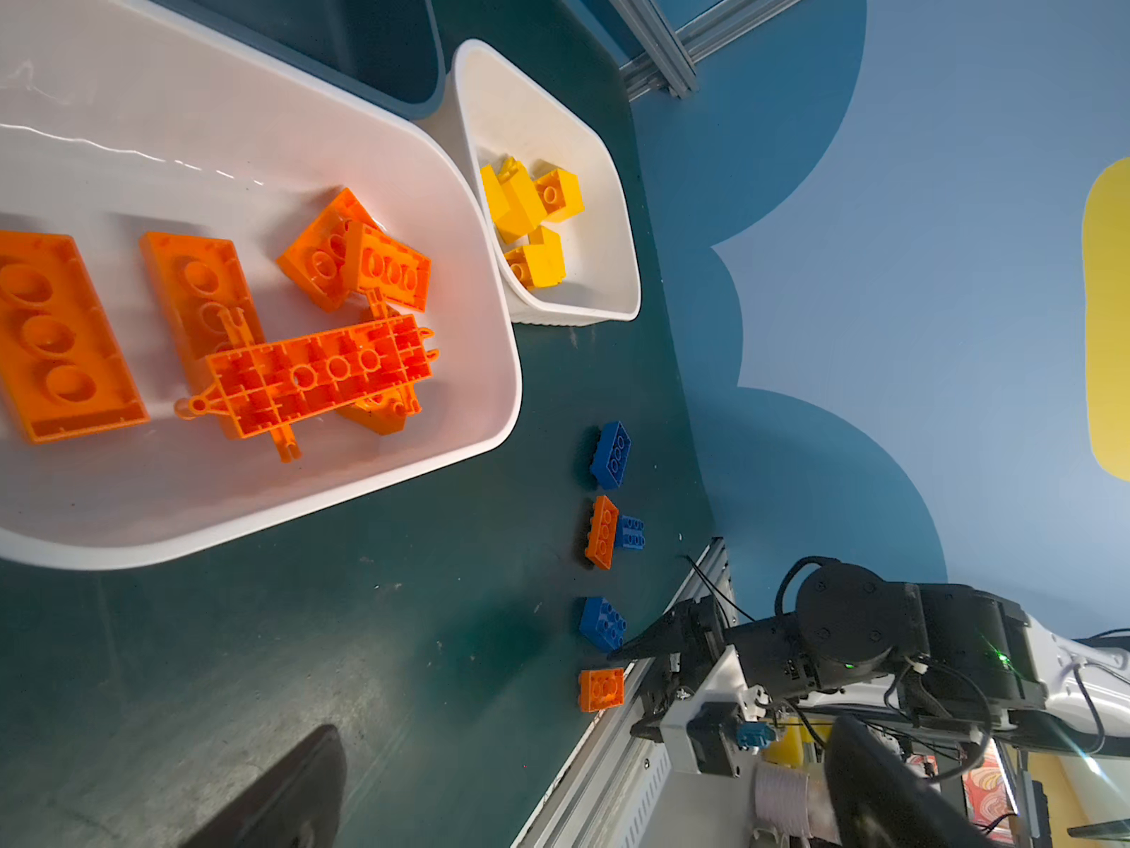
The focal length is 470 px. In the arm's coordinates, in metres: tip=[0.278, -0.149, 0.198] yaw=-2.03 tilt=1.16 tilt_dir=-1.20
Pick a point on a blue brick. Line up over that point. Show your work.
Blue brick: pixel (616, 443)
Where the gripper would land: (182, 680)
Offset right in the image ≈ 0.338 m
Offset up in the image ≈ 0.182 m
Image right, in the arm's axes = (cos(yaw), sin(yaw)) = (cos(-2.03), sin(-2.03)) = (-0.443, -0.896)
Image up, in the arm's axes = (-sin(yaw), cos(yaw)) = (0.896, -0.443)
Move = offset right × image right + offset up × image up = 0.338 × (-0.443, -0.896) + 0.182 × (0.896, -0.443) = (0.013, -0.383) m
New position = tip + move = (0.278, -0.149) + (0.013, -0.383) = (0.291, -0.532) m
Length of the move = √(0.013² + (-0.383)²) = 0.383 m
Lined up already (within 0.02 m)? 0.383 ≥ 0.02, so no
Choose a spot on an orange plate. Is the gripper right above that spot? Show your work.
Orange plate: pixel (18, 275)
Where the gripper would land: (182, 680)
Offset right in the image ≈ -0.072 m
Offset up in the image ≈ 0.126 m
Image right, in the arm's axes = (cos(yaw), sin(yaw)) = (cos(-2.03), sin(-2.03)) = (-0.443, -0.896)
Image up, in the arm's axes = (-sin(yaw), cos(yaw)) = (0.896, -0.443)
Move = offset right × image right + offset up × image up = -0.072 × (-0.443, -0.896) + 0.126 × (0.896, -0.443) = (0.145, 0.009) m
New position = tip + move = (0.278, -0.149) + (0.145, 0.009) = (0.423, -0.140) m
Length of the move = √(0.145² + 0.009²) = 0.145 m
Lined up (within 0.02 m)? 0.145 ≥ 0.02, so no
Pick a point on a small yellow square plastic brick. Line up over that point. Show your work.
Small yellow square plastic brick: pixel (517, 210)
Where the gripper would land: (182, 680)
Offset right in the image ≈ 0.155 m
Offset up in the image ≈ 0.316 m
Image right, in the arm's axes = (cos(yaw), sin(yaw)) = (cos(-2.03), sin(-2.03)) = (-0.443, -0.896)
Image up, in the arm's axes = (-sin(yaw), cos(yaw)) = (0.896, -0.443)
Move = offset right × image right + offset up × image up = 0.155 × (-0.443, -0.896) + 0.316 × (0.896, -0.443) = (0.214, -0.279) m
New position = tip + move = (0.278, -0.149) + (0.214, -0.279) = (0.492, -0.428) m
Length of the move = √(0.214² + (-0.279)²) = 0.352 m
Lined up already (within 0.02 m)? 0.352 ≥ 0.02, so no
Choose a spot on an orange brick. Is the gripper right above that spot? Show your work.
Orange brick: pixel (602, 684)
Where the gripper would land: (182, 680)
Offset right in the image ≈ 0.317 m
Offset up in the image ≈ -0.036 m
Image right, in the arm's axes = (cos(yaw), sin(yaw)) = (cos(-2.03), sin(-2.03)) = (-0.443, -0.896)
Image up, in the arm's axes = (-sin(yaw), cos(yaw)) = (0.896, -0.443)
Move = offset right × image right + offset up × image up = 0.317 × (-0.443, -0.896) + (-0.036) × (0.896, -0.443) = (-0.173, -0.268) m
New position = tip + move = (0.278, -0.149) + (-0.173, -0.268) = (0.105, -0.417) m
Length of the move = √((-0.173)² + (-0.268)²) = 0.319 m
Lined up (within 0.02 m)? 0.319 ≥ 0.02, so no
